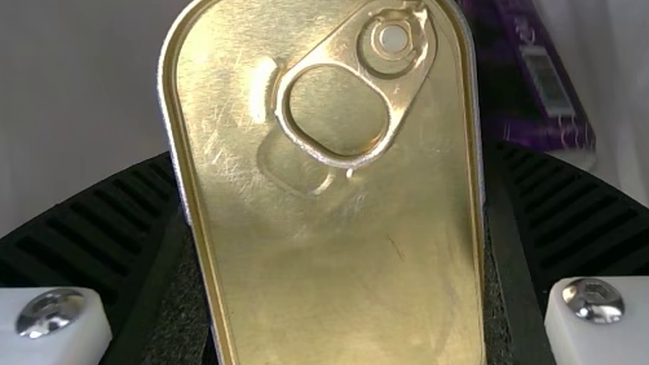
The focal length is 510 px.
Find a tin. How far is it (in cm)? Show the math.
Location: (363, 278)
Edges: (189, 215), (480, 189)
Span in the image = √((480 - 189)² + (215 - 189)²) = 292 px
Actual span ≈ 5.2 cm
Distance = focal length × actual span / span in the image = 510 × 5.2 / 292 = 9.1 cm
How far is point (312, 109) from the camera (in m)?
0.09
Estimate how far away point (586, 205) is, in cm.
8.7
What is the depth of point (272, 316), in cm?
9.4
